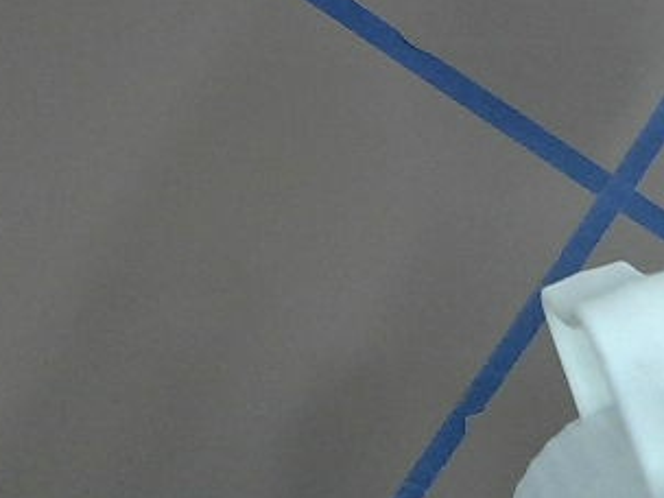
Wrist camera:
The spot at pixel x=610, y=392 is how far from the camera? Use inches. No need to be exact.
6 inches

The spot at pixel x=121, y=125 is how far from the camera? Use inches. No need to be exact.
15 inches

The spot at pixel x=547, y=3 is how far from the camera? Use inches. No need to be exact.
14 inches

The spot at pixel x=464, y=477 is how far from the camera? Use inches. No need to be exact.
16 inches

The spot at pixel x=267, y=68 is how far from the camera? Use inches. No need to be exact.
15 inches

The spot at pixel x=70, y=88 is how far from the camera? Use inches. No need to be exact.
15 inches

